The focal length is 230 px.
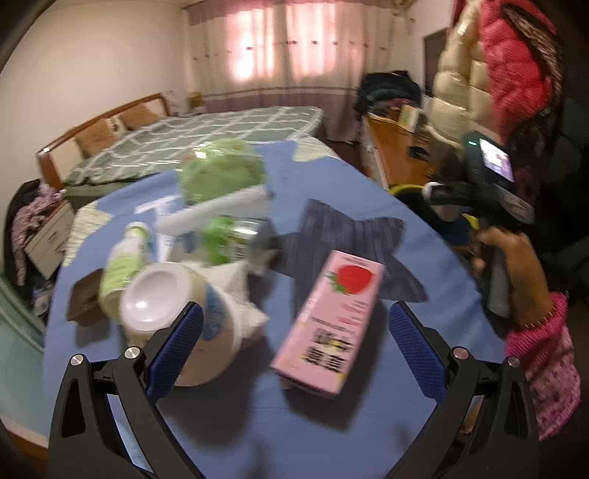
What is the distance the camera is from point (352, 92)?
7.731 feet

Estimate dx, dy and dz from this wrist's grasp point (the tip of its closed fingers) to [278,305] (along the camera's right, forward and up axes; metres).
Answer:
(-0.013, 0.084, -0.026)

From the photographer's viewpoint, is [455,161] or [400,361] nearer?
[400,361]

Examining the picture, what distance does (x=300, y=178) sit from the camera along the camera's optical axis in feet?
1.32

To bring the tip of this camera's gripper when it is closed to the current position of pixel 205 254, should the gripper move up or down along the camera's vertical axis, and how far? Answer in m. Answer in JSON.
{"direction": "up", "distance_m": 0.022}

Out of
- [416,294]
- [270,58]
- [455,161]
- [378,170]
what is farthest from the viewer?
[270,58]

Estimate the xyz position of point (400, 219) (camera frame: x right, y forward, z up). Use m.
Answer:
(0.161, 0.309, 0.035)

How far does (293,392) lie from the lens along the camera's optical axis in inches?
5.95

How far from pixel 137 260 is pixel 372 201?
339 millimetres

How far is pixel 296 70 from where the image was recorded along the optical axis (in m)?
2.34

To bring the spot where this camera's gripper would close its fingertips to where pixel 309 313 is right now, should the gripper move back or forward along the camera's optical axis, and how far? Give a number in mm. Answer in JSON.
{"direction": "forward", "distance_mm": 33}

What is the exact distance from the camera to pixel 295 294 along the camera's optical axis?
22.4 cm

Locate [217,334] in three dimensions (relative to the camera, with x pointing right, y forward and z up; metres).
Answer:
(-0.050, 0.137, -0.061)

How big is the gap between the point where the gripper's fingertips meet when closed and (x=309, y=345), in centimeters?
4.0

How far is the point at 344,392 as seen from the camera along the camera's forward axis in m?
0.15

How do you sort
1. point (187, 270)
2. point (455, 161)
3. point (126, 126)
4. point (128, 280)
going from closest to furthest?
1. point (187, 270)
2. point (128, 280)
3. point (455, 161)
4. point (126, 126)

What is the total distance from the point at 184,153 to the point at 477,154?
135.8 centimetres

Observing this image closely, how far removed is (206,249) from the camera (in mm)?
231

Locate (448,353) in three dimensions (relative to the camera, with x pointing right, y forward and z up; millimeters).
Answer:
(58, 62, -41)

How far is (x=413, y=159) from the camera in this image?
953mm

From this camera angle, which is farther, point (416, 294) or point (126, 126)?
point (126, 126)

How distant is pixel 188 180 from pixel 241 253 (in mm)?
167

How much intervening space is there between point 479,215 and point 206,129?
1.93 meters

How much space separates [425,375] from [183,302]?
0.13 meters

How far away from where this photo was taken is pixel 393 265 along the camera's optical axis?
0.25m

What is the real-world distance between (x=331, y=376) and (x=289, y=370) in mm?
28

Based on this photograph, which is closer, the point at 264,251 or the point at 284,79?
the point at 264,251
